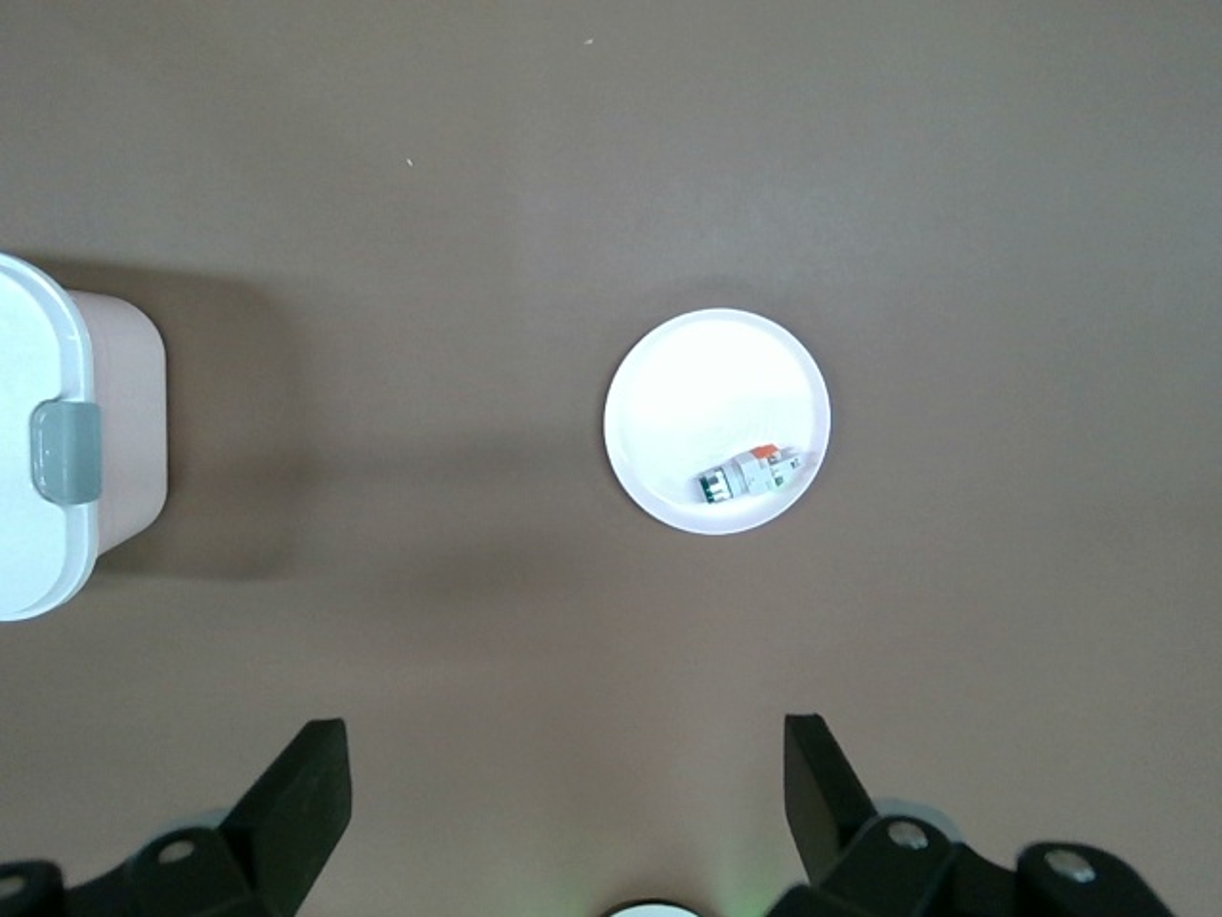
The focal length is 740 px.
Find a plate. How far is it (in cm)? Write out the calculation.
Pixel: (718, 383)
Edge pixels: (604, 422), (829, 422)
Apparent span = 829 - 604 = 225 px
Physical span ≈ 18.6 cm
Distance from the camera = focal length · physical span / apparent span = 740 · 18.6 / 225 = 61.2 cm
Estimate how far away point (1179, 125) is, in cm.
58.3
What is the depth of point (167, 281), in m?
0.59
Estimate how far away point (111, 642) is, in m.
0.64
